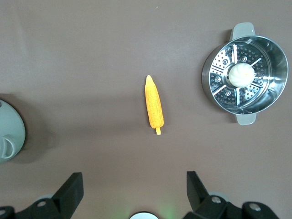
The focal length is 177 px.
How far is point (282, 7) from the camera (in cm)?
55.2
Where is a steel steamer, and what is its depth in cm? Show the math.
Pixel: (246, 75)
Endpoints: (215, 48), (276, 99)
Apparent span = √((276 - 215)² + (99 - 48)²) = 80 px
Real span ≈ 25.3 cm
Depth = focal length × real span / apparent span = 177 × 25.3 / 80 = 56.0 cm
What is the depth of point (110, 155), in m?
0.670
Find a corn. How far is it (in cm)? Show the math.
Pixel: (154, 107)
Endpoints: (148, 75), (159, 134)
Apparent span = √((159 - 148)² + (134 - 75)²) = 60 px
Real span ≈ 20.8 cm
Depth = focal length × real span / apparent span = 177 × 20.8 / 60 = 61.4 cm
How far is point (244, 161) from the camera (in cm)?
66.4
